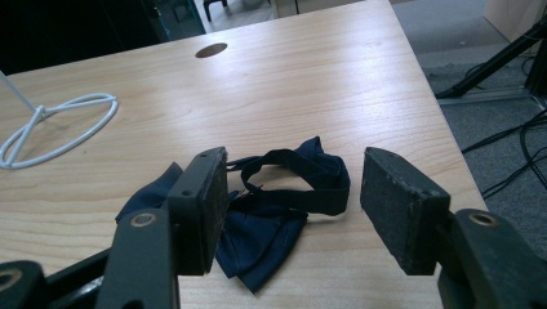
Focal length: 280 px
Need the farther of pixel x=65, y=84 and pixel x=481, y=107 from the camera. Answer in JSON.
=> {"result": "pixel x=481, y=107"}
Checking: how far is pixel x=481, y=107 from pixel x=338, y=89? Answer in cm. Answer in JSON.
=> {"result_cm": 125.6}
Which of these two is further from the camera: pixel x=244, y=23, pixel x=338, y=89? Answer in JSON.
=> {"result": "pixel x=244, y=23"}
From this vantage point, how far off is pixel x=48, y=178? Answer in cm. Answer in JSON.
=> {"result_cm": 25.4}
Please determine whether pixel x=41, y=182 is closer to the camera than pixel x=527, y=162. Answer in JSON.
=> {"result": true}
